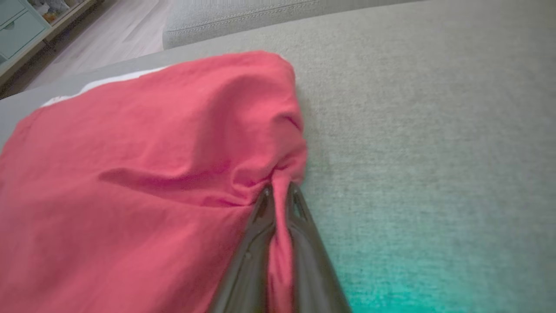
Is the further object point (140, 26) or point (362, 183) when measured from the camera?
point (140, 26)

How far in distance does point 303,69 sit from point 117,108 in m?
0.12

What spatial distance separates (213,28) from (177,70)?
33.7cm

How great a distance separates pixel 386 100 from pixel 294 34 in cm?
12.5

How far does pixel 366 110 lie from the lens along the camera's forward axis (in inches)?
4.87

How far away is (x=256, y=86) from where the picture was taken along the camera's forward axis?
97 mm

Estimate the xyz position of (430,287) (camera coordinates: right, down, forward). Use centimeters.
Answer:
(5.6, 4.1, 7.6)

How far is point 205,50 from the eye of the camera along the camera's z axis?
22.2cm

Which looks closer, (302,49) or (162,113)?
(162,113)

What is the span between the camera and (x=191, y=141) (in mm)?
89

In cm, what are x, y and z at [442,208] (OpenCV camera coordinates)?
(6.9, 1.5, 8.9)

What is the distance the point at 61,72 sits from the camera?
4.621 feet

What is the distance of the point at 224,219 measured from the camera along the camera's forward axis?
0.09 meters

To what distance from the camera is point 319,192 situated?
10.3 centimetres

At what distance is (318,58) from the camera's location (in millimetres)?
163

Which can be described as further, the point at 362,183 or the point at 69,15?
the point at 69,15

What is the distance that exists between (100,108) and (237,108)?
8.7cm

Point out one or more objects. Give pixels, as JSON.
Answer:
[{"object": "folded garment", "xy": [152, 152]}]
